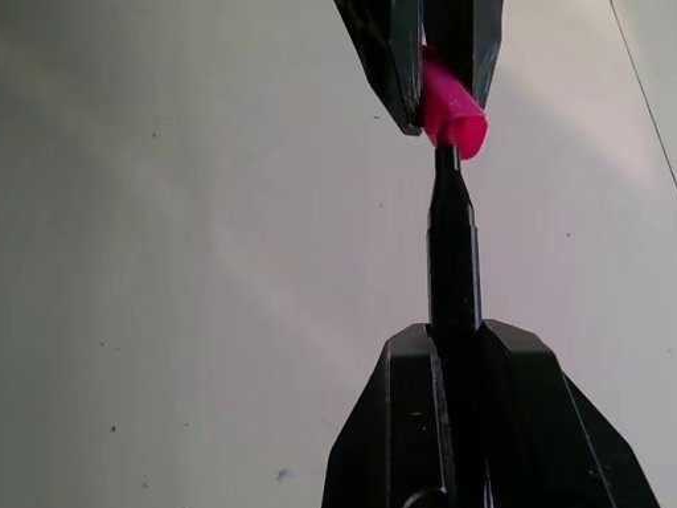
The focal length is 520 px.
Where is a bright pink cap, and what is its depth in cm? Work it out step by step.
Position in the image: (454, 117)
Edges: (425, 123), (464, 89)
Apparent size = sqrt((464 - 425)^2 + (123 - 89)^2) = 52 px
Physical size ≈ 1.0 cm
Depth = focal length * physical size / apparent size = 520 * 1.0 / 52 = 10.0 cm
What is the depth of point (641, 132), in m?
0.306
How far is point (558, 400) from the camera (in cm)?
6.8
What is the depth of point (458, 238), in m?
0.098
